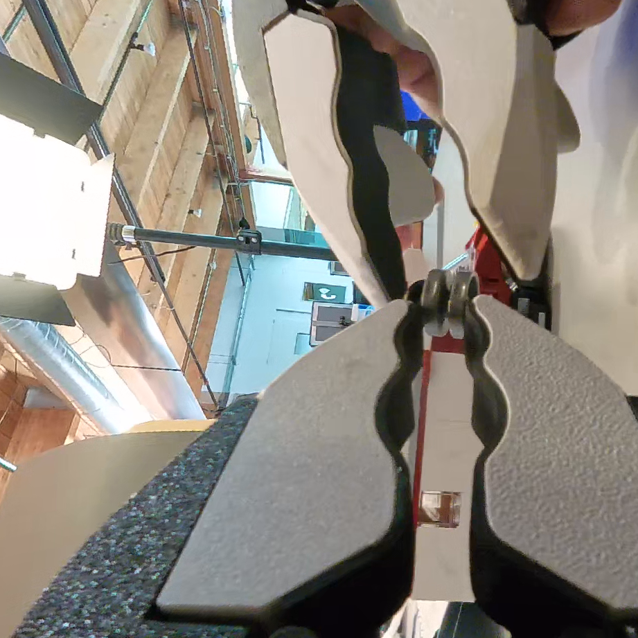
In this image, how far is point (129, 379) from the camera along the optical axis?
5.243m

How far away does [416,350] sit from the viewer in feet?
0.403

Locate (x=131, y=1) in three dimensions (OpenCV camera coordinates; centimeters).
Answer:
(-152.3, -279.5, 560.8)

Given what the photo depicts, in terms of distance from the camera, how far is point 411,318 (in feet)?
0.388

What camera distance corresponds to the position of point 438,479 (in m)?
0.246

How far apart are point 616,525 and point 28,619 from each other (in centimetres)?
7.0

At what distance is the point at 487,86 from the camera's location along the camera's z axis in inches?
4.88

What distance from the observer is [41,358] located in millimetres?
3706

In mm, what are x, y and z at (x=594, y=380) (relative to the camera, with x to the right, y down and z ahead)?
(49, 11, 89)

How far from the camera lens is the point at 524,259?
0.128 metres

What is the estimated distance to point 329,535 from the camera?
71 mm

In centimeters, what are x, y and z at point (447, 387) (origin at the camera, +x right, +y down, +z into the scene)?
(6.3, 3.2, 25.3)

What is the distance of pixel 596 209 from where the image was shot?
216mm
